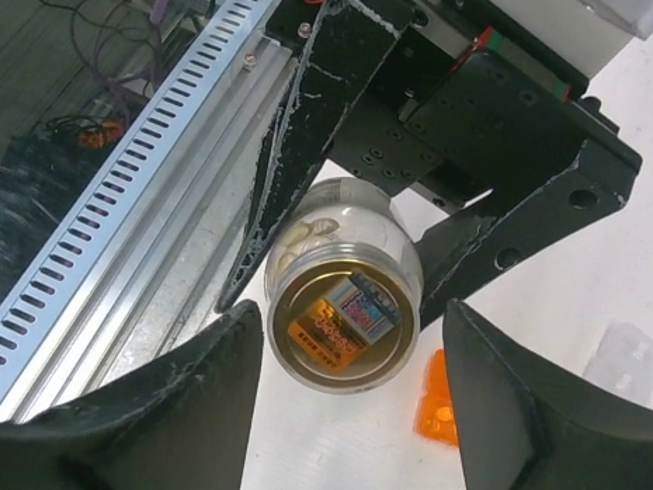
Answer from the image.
Between the point at (330, 347) and the small orange cup at (431, 396), how far is it?
9.2 in
Determine the distance from the point at (535, 9) to the point at (573, 282).
12.7 in
Give the depth of the small orange cup at (431, 396) relative to the camera.
14.0 in
